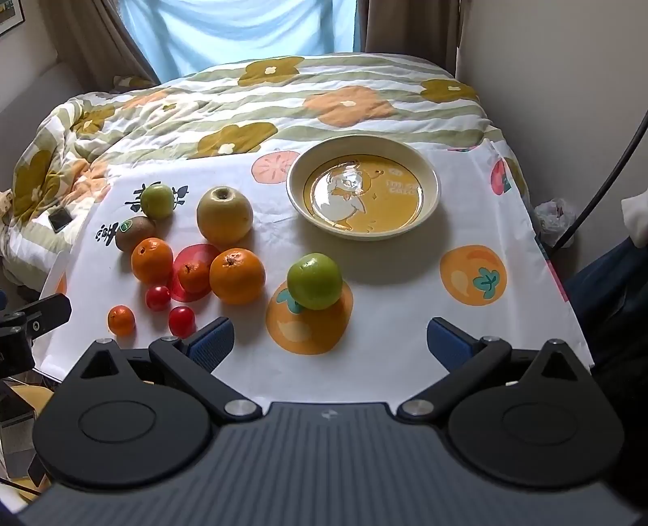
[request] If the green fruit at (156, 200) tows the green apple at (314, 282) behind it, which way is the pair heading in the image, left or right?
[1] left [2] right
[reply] [1]
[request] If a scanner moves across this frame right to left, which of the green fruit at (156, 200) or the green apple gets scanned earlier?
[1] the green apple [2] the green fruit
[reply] [1]
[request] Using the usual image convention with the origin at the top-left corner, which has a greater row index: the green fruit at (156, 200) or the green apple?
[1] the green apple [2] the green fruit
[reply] [1]
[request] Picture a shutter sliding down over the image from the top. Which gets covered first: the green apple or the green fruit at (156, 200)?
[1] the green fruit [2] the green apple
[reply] [1]
